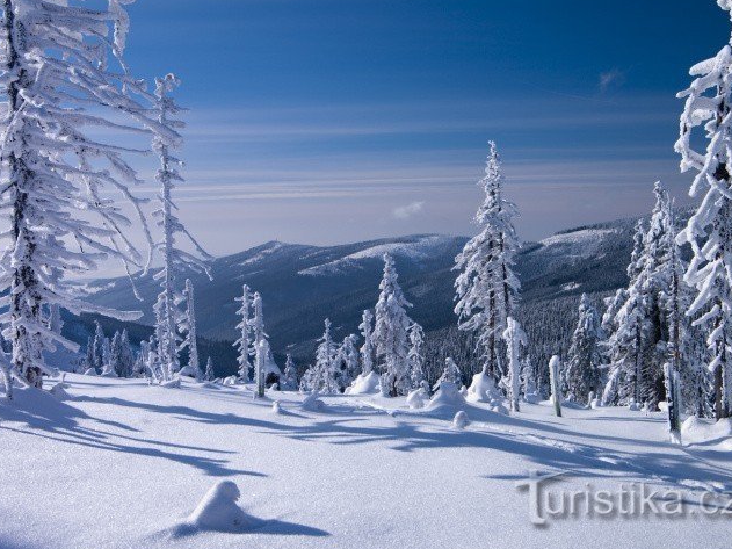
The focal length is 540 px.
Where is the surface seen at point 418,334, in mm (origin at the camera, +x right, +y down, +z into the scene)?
(4927, 5738, 51078)

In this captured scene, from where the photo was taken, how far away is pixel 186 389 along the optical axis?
10003 millimetres

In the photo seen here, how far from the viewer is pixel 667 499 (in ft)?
16.2

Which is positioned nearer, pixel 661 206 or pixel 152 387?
pixel 152 387

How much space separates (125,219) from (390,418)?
451 cm

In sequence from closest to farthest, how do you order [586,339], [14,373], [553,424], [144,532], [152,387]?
[144,532]
[14,373]
[152,387]
[553,424]
[586,339]

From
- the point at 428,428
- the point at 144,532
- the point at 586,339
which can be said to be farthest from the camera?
the point at 586,339

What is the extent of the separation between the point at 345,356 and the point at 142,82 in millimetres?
56980

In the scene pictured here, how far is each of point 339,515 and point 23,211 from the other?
20.3ft

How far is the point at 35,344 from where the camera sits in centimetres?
754

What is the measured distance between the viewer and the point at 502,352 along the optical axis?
130 feet

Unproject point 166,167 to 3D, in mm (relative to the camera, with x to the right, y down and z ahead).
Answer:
(-10568, -5638, 28317)

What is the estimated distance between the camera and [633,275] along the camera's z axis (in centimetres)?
3385

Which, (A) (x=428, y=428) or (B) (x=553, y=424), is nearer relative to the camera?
(A) (x=428, y=428)

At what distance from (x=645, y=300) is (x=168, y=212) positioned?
28005 millimetres

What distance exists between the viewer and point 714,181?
1329 centimetres

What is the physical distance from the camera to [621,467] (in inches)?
259

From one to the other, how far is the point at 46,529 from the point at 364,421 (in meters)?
4.71

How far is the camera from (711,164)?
43.9 ft

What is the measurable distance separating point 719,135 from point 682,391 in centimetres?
2404

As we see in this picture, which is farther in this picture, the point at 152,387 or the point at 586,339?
the point at 586,339

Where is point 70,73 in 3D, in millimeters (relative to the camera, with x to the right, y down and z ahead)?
(-3354, -2272, 6055)

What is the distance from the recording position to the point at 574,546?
368 centimetres
